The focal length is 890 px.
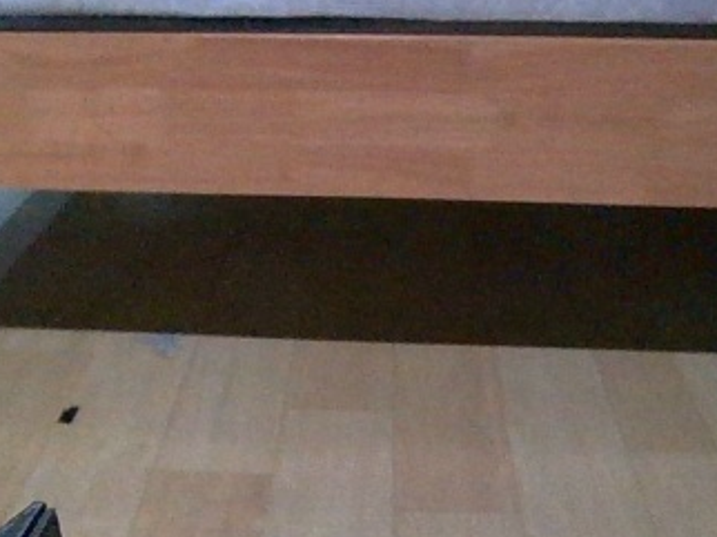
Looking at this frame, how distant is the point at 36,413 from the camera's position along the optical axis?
1043 mm

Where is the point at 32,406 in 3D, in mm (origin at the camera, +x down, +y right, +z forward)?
(167, -395, 1056)

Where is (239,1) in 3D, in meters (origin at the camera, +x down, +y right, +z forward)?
(-0.265, -0.119, 0.905)

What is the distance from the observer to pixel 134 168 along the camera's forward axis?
3.112 feet

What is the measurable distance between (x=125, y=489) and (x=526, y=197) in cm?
52.6

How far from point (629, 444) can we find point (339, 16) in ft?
1.855

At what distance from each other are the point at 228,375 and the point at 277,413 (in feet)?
0.338

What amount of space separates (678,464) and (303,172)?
51.9cm

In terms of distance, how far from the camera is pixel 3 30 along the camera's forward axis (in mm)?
923

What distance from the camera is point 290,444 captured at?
0.998 meters

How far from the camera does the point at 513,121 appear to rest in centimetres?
91.5

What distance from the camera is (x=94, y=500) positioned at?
911 millimetres

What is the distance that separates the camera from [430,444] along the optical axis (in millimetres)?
1000

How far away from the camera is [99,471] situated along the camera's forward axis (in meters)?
0.955

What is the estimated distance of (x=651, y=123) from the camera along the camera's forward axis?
91.0 centimetres

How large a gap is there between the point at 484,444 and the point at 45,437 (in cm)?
50.4

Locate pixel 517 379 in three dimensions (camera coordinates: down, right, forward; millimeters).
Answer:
(141, 200, 1109)

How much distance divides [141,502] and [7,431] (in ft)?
0.709
